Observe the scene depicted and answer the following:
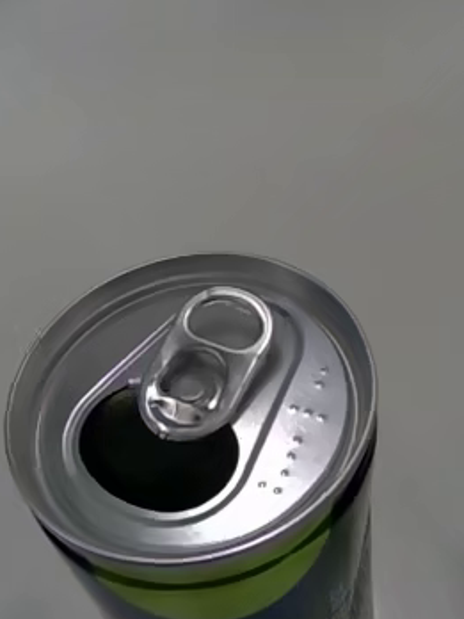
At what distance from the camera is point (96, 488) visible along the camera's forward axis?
0.299ft

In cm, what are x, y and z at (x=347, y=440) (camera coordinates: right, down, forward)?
(1.5, 1.6, 9.1)

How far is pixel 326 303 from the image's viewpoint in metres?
0.10

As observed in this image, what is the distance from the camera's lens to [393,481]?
197 millimetres

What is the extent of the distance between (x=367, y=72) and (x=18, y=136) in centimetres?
18.0

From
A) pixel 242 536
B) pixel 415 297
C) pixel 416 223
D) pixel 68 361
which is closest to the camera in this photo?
pixel 242 536

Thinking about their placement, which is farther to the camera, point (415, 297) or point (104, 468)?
point (415, 297)

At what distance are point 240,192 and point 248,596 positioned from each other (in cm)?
22.1

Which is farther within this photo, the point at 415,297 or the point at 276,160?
the point at 276,160

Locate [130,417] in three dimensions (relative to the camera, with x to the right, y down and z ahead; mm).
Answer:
(-14, 15, 98)

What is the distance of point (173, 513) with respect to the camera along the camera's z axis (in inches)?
3.44

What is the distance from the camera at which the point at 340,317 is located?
10.2 centimetres

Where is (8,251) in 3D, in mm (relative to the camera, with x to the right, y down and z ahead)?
(-90, -23, 280)

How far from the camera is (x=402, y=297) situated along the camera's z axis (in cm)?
24.2

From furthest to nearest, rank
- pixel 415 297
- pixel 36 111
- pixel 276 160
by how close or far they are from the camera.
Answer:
pixel 36 111
pixel 276 160
pixel 415 297

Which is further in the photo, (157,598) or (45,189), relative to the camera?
(45,189)

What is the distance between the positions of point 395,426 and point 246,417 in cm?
12.5

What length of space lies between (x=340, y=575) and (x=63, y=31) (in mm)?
409

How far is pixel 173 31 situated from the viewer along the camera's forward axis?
41.2 centimetres

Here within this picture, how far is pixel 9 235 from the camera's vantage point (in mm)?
286

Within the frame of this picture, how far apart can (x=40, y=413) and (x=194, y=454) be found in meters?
0.02

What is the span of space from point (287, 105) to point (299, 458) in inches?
10.86

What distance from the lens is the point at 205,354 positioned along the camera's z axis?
0.10 metres
